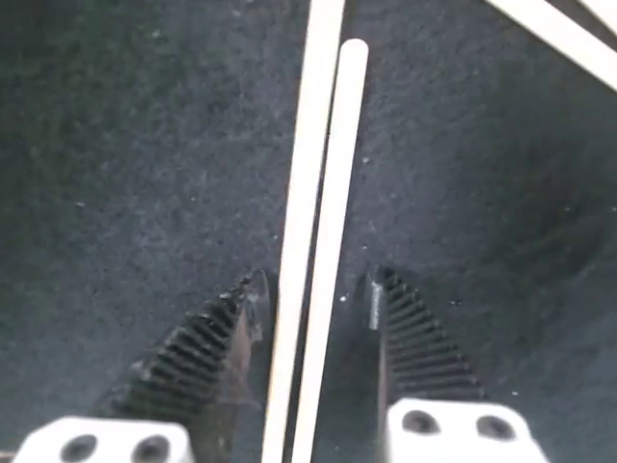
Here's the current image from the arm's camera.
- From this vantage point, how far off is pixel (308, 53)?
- 4 inches.
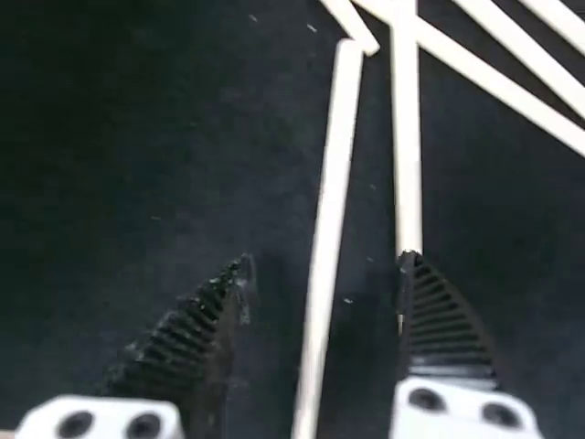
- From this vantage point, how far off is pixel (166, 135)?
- 5 inches.
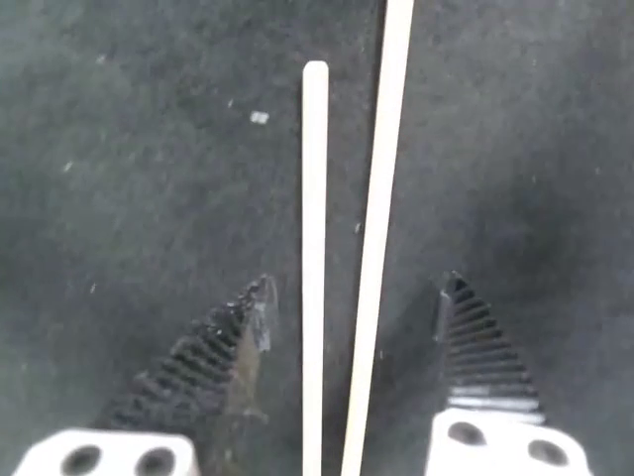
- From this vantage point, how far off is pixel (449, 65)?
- 4 inches.
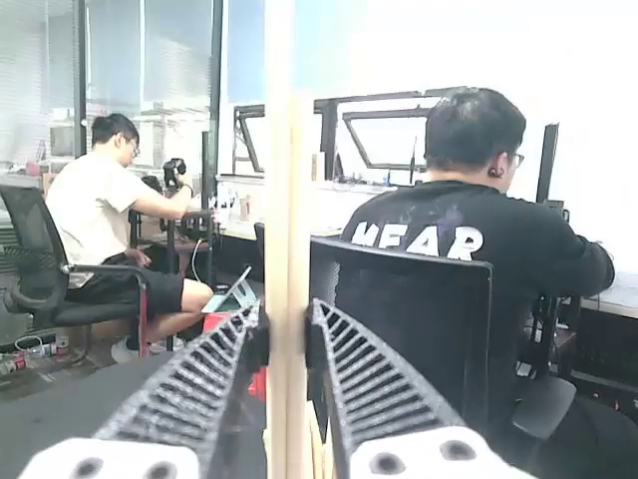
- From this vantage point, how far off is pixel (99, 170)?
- 71 inches.
